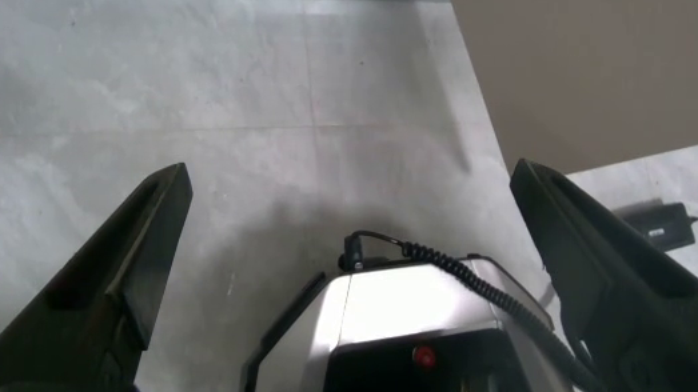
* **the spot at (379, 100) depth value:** 34.8 inches.
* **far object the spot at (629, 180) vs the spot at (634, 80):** The spot at (629, 180).
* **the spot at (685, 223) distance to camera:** 38.6 inches.
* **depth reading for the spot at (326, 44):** 34.2 inches.
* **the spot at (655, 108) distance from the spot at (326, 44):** 22.2 inches.
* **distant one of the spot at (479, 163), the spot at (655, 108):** The spot at (479, 163).
